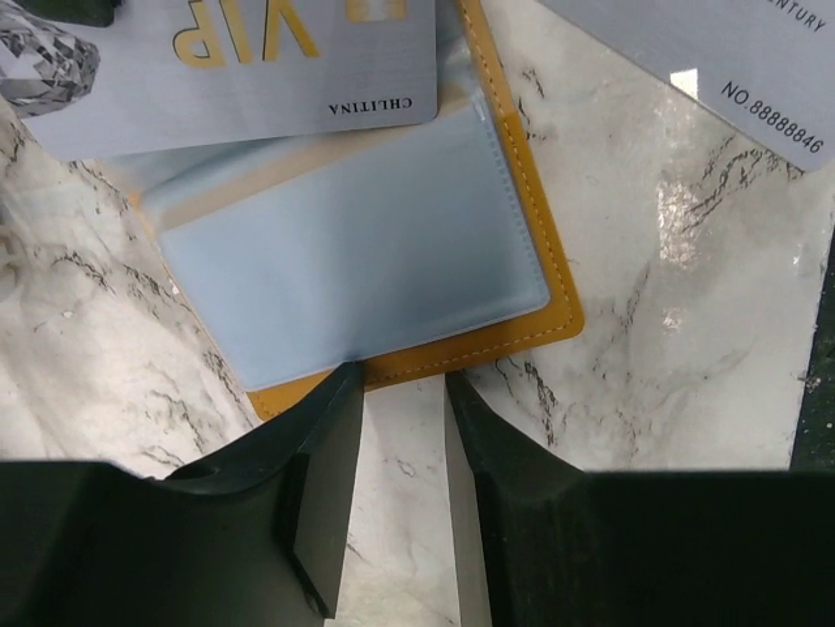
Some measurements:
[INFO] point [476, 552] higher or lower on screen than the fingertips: Lower.
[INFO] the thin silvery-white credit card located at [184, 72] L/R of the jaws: Left.
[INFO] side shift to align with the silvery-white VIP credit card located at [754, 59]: Right by 7 centimeters.
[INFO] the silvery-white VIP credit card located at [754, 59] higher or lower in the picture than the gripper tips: Higher.
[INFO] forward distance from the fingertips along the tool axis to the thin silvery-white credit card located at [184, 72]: 2 centimeters.
